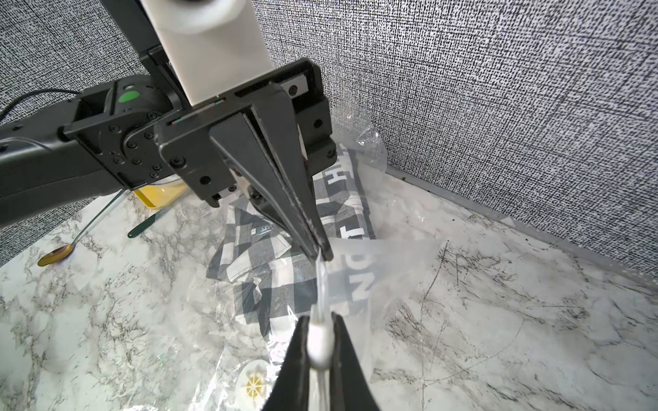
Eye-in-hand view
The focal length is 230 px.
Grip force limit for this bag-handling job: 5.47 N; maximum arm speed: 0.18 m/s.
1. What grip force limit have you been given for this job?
My grip force limit is 5.47 N.
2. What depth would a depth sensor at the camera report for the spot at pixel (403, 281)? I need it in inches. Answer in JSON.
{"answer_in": 14.4}
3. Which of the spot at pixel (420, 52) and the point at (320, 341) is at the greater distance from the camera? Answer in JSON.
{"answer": "spot at pixel (420, 52)"}
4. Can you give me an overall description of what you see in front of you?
A black robot arm with a gripper reaches in over a white marbled surface, where a clear plastic bag and a grey and white checked cloth are lying. Another dark pair of gripper fingers comes in from the bottom edge, and a spoon and a yellow item sit off to the left. A grey, fabric-textured panel stands behind everything.
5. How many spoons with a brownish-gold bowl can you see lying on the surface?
There is one spoon like that.
